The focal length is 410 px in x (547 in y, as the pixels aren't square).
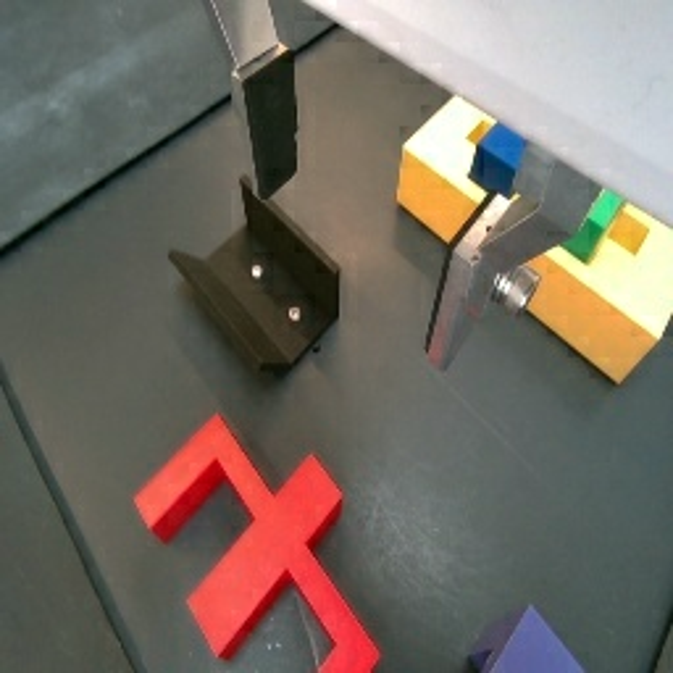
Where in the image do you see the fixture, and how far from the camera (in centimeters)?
(266, 293), 36.7 centimeters

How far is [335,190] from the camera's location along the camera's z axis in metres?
0.430

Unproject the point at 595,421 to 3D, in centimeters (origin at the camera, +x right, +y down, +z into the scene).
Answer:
(20.9, 5.0, 31.8)

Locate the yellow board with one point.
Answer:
[442,182]

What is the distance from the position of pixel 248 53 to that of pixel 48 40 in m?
0.419

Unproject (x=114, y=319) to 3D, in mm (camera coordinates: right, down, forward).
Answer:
(-191, -11, 362)

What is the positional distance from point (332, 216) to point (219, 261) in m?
0.117

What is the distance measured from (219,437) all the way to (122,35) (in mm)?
384

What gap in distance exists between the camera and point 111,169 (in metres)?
0.436

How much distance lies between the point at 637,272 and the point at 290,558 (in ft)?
0.988

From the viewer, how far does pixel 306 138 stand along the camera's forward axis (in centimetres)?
46.6

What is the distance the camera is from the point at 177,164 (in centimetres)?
44.9

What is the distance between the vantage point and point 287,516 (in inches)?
10.23

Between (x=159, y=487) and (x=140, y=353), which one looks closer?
(x=159, y=487)

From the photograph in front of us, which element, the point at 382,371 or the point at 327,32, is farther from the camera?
the point at 327,32

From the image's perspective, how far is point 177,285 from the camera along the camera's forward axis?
1.239 ft

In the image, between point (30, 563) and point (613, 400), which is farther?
point (613, 400)

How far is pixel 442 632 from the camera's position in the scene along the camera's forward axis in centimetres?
25.9

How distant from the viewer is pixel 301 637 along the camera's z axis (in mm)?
258
